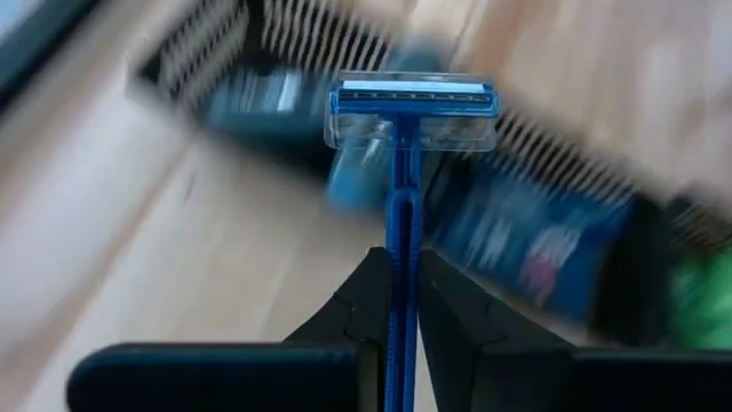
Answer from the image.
> Please compute the straight-line distance between the blue razor at (408, 109) and point (21, 317).
A: 0.373 m
B: 0.140 m
C: 0.086 m
D: 0.229 m
D
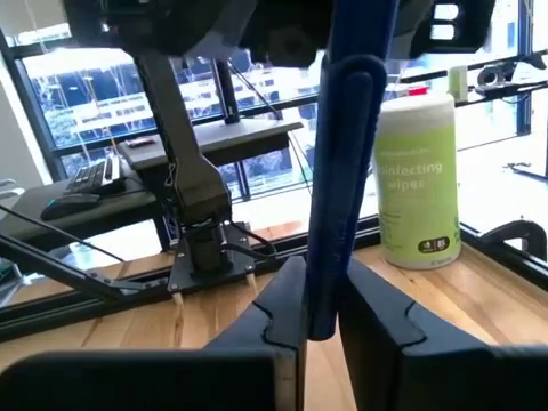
> Please compute the straight-line distance between point (211, 252) and the stick at (343, 160).
A: 0.167 m
B: 0.286 m
C: 0.489 m
C
